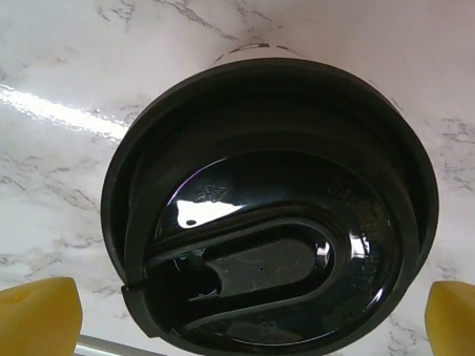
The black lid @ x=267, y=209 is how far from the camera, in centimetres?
9.3 centimetres

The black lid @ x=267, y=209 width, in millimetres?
83 millimetres

